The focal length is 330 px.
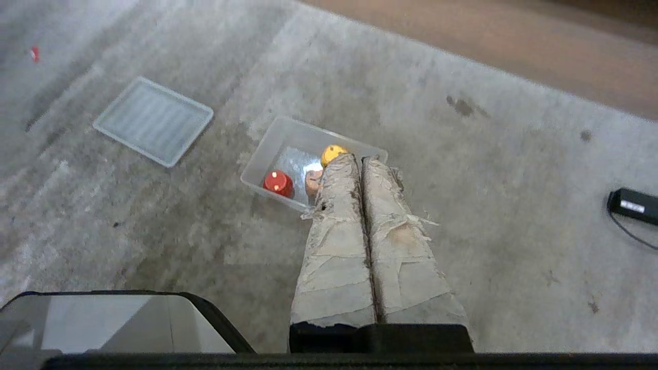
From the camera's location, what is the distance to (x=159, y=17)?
100.6 centimetres

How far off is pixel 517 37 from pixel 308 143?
651mm

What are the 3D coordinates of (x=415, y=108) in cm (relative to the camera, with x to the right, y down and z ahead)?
(21.5, -19.5, 81.1)

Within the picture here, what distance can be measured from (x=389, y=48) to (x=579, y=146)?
0.52m

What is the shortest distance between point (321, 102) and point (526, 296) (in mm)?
619

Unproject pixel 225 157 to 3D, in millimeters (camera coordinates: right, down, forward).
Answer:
(-246, -72, 789)

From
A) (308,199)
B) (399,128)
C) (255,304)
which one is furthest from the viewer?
(399,128)

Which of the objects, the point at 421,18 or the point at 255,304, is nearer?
the point at 255,304

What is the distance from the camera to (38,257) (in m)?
0.72

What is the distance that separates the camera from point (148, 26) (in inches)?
39.06

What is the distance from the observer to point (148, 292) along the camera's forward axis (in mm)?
430

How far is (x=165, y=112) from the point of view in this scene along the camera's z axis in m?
0.85

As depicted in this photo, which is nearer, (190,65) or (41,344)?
(41,344)

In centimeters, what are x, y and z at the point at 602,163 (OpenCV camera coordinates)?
(61.2, -5.3, 72.6)

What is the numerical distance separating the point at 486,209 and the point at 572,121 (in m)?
0.33

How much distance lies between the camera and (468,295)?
63.3 cm

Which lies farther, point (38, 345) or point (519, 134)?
point (519, 134)

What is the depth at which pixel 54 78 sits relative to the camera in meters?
0.93

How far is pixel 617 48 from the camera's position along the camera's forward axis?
85.6 centimetres

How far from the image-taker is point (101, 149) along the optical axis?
0.82 meters

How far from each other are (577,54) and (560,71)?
79 millimetres

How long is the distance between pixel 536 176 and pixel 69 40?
4.387 feet

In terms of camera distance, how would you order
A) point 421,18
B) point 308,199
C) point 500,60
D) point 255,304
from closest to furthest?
point 255,304
point 308,199
point 500,60
point 421,18
